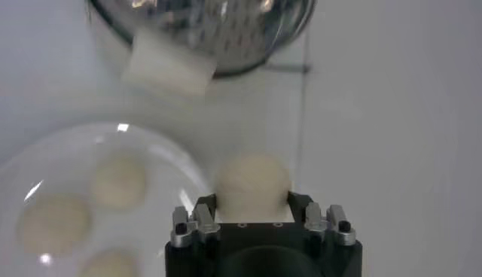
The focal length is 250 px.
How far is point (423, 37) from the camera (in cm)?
64.1
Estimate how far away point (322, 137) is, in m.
0.567
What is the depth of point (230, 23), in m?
0.356
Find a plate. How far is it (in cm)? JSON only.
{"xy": [53, 168], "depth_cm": 35.1}
